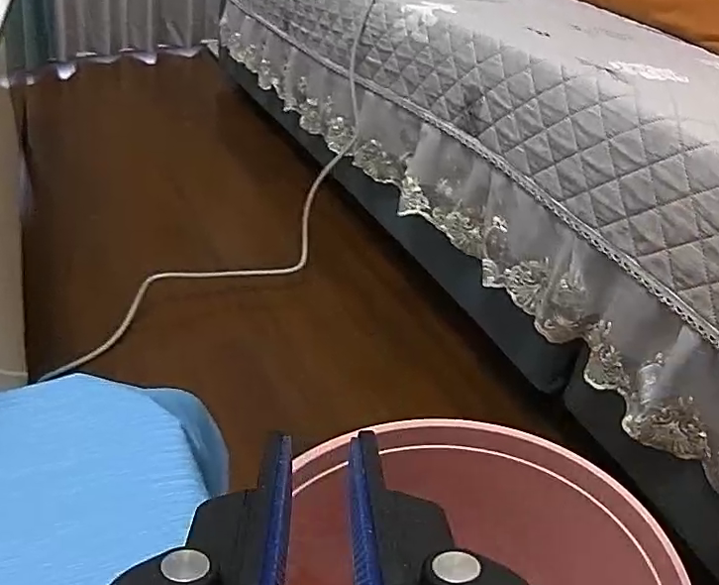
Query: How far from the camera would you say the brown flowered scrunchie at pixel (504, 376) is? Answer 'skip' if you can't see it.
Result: skip
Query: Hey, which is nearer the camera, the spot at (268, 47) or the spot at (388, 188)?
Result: The spot at (388, 188).
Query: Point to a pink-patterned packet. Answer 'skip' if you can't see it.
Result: skip
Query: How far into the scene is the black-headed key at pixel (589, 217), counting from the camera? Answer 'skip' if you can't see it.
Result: skip
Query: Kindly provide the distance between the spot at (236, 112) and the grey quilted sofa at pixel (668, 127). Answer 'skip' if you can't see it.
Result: 119.8 cm.
